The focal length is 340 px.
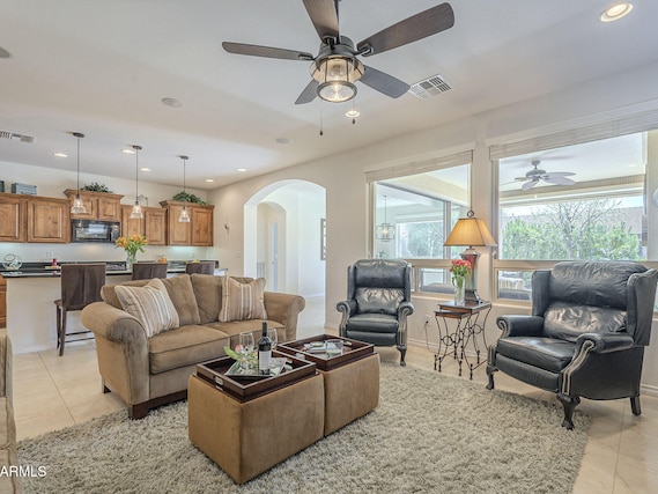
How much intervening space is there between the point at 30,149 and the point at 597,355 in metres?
7.27

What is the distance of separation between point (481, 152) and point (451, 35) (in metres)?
1.68

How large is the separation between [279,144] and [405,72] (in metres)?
2.36

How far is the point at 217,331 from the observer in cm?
300

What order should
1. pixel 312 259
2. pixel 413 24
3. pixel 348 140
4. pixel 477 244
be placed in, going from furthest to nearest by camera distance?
pixel 312 259 → pixel 348 140 → pixel 477 244 → pixel 413 24

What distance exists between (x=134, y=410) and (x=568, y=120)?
443 cm

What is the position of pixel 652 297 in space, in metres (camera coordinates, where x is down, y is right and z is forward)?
(0.37, 2.37, 2.47)

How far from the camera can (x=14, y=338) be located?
13.0 ft

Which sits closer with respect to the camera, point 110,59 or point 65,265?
point 110,59

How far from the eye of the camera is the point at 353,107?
12.0ft

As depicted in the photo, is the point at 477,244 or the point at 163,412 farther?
the point at 477,244

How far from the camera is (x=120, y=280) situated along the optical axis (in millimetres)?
4802

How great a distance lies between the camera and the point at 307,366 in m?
2.08

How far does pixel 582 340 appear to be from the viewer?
231 centimetres

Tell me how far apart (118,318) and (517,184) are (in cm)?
397

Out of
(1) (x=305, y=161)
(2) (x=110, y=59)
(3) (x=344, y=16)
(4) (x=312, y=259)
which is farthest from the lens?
(4) (x=312, y=259)

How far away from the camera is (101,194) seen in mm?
6585

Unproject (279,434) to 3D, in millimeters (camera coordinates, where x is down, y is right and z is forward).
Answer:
(1008, -267, 1845)

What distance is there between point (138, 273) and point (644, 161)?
5.73 metres

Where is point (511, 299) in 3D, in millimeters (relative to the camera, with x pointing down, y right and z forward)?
(559, 1969, 3658)

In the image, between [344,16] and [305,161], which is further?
[305,161]

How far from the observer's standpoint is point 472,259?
3622mm

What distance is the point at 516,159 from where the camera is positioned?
371 cm
